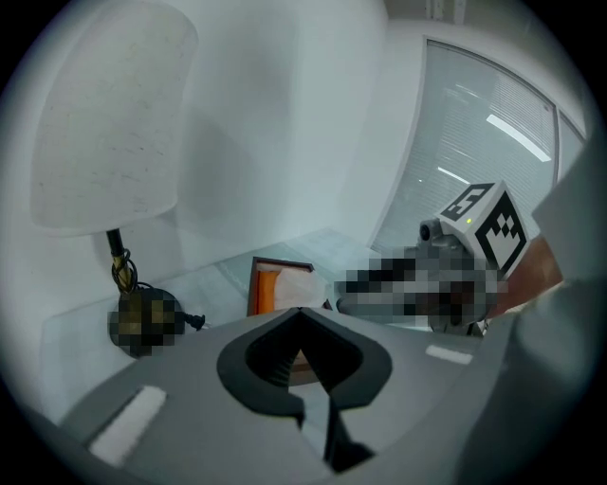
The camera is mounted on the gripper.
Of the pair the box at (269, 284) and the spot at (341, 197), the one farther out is the spot at (341, 197).
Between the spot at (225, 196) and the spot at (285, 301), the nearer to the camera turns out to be the spot at (285, 301).
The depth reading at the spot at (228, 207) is 12 in.
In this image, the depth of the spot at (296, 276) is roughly 10 in.
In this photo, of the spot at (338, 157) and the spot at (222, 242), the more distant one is the spot at (338, 157).
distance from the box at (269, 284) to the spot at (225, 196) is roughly 9 in
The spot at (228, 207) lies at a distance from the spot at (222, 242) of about 4 in.
